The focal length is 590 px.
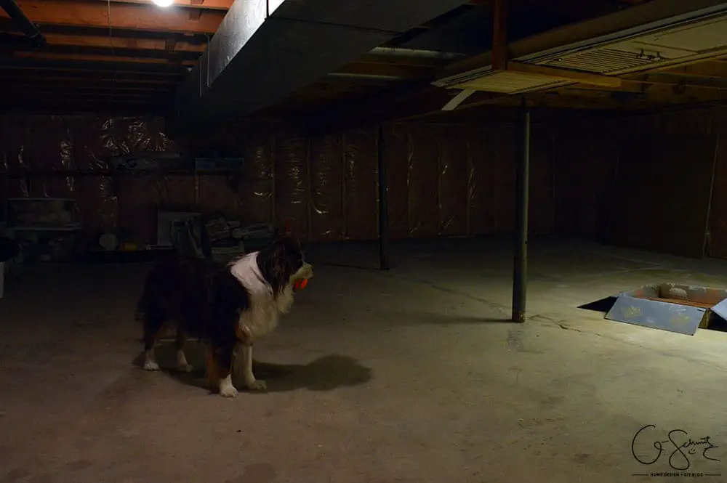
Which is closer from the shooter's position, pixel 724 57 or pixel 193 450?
pixel 193 450

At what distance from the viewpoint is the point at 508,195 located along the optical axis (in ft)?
32.0

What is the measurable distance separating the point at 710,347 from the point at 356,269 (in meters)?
3.78

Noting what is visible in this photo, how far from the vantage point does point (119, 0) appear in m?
2.79

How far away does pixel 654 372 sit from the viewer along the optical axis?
10.6ft

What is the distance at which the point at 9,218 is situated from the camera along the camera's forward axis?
7039 millimetres

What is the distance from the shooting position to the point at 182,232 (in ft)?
24.1

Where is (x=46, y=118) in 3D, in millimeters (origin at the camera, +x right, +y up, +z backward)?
(-4105, 1599, -7637)

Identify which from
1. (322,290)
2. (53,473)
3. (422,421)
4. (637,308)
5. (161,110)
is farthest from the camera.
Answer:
(161,110)

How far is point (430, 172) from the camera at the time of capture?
9289 millimetres

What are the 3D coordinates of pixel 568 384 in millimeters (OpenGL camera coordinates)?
(1055, -739, -3045)

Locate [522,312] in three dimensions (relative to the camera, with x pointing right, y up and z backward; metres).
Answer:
(1.17, -0.52, -4.34)

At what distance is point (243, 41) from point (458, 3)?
945 millimetres

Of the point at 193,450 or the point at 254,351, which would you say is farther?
the point at 254,351

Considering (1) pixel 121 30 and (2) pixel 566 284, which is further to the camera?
(2) pixel 566 284

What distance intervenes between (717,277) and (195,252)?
226 inches

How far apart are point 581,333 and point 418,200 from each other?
5439 mm

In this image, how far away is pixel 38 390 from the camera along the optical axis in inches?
116

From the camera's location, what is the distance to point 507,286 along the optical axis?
5.66 metres

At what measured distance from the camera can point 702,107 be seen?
24.0ft

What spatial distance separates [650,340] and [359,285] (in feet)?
8.98

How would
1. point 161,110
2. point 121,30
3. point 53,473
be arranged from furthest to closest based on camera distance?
point 161,110 → point 121,30 → point 53,473

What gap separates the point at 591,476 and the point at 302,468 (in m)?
1.03
